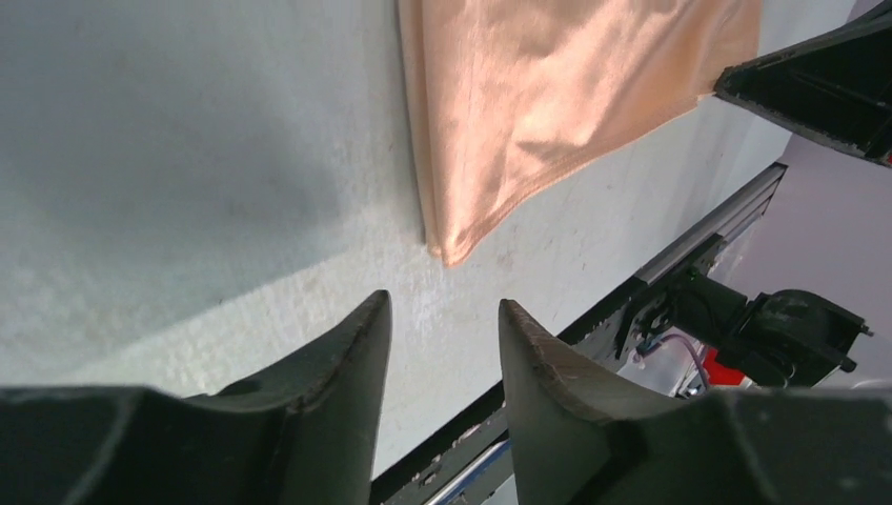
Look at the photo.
The cloth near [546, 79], left or right of the fingertips, and how much (millimeters)? -> 43 millimetres to the right
what's the forward distance to the cloth from the fingertips along the tool axis
Give it in millimeters. -> 93 millimetres
